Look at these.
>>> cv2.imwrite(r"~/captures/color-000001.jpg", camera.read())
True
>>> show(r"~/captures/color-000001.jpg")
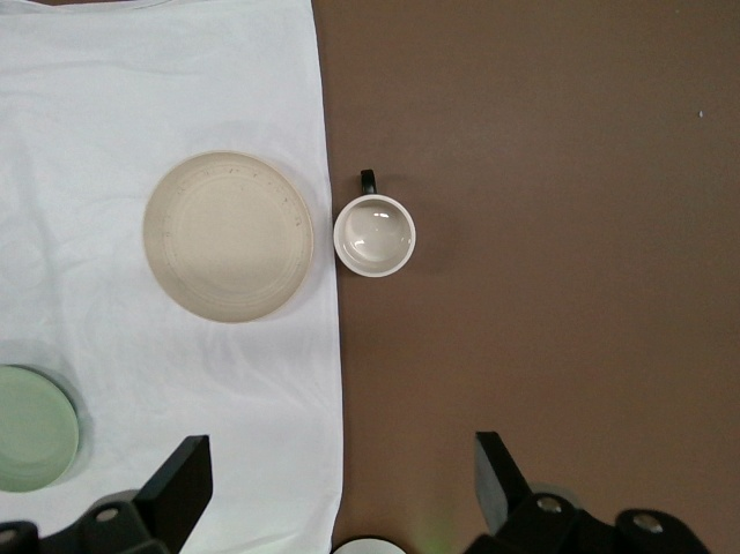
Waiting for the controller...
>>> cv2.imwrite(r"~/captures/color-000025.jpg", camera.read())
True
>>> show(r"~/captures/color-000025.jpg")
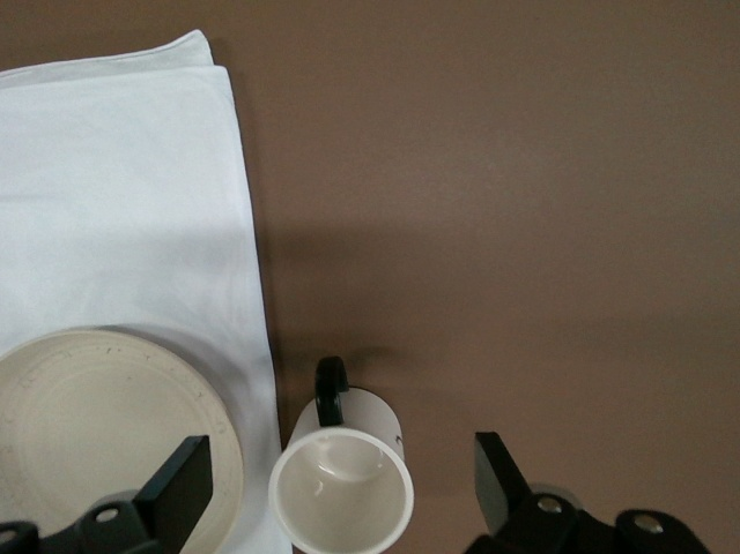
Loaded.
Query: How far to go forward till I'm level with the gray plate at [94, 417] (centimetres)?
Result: 19.8 cm
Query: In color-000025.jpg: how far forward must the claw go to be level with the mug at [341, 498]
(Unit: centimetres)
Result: 17.6 cm
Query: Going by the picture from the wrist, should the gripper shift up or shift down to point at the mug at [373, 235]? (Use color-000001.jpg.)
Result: up
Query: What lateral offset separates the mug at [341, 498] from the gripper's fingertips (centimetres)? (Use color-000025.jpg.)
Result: left by 1.2 cm
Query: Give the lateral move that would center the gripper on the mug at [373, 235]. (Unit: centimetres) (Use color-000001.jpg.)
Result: right by 1.6 cm
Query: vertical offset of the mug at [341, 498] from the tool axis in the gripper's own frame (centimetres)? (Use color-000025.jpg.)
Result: down by 13.6 cm
